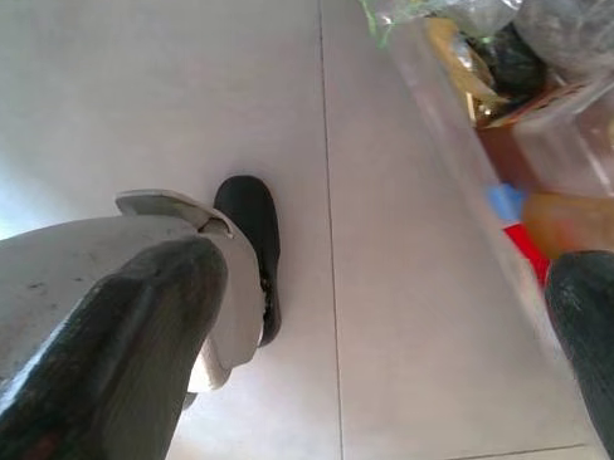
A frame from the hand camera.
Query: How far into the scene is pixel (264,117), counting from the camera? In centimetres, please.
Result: about 62.0 cm
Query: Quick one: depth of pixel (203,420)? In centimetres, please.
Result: about 65.8 cm
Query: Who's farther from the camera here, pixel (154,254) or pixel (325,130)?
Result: pixel (325,130)
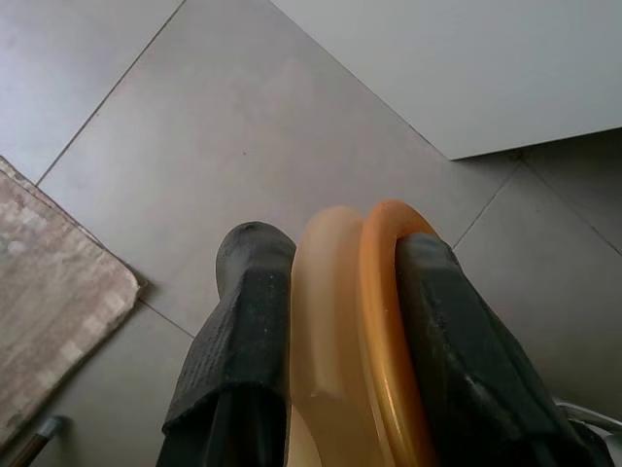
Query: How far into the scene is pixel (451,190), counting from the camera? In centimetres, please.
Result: about 67.0 cm
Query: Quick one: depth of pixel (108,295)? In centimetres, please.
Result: about 60.2 cm
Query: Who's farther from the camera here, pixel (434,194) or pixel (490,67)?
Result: pixel (434,194)
